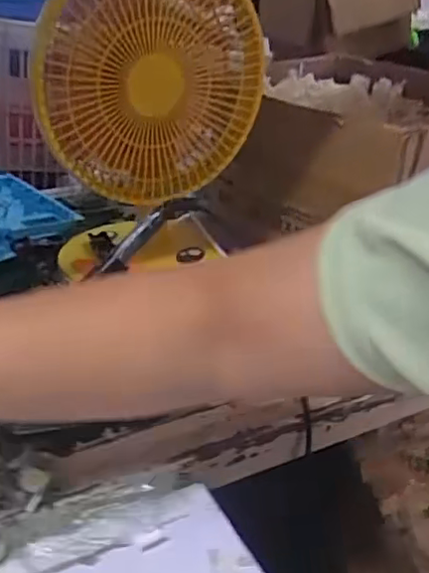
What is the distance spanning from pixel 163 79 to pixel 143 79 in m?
0.019

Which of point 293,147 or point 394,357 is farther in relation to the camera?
point 293,147

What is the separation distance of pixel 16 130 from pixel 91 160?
33.20 inches

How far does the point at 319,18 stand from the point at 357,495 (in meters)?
0.940

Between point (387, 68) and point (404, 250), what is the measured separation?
675mm

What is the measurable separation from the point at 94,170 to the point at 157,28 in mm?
132

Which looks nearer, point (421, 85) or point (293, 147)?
point (293, 147)

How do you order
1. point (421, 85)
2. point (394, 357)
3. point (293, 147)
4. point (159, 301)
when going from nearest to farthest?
1. point (394, 357)
2. point (159, 301)
3. point (293, 147)
4. point (421, 85)

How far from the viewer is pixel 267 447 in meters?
0.494

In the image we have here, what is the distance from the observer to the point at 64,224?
779 millimetres

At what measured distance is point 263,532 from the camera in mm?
989

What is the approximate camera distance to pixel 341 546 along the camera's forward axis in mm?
982

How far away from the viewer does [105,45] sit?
53.8 cm

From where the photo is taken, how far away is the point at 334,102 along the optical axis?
0.847m

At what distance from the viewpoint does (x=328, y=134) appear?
0.677 m

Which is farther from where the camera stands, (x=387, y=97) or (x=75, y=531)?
(x=387, y=97)

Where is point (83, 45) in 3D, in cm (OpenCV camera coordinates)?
(-11.0, -19.7, 52.6)

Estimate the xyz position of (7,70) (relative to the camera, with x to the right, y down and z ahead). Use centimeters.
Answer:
(-47.7, -48.7, 142.2)

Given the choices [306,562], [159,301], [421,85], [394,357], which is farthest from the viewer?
[306,562]

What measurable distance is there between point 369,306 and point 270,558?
83.5 centimetres

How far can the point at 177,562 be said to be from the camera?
0.386 meters

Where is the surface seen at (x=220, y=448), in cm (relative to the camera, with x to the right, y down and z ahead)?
(0.4, 12.8, 47.0)

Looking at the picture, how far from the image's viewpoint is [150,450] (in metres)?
0.454
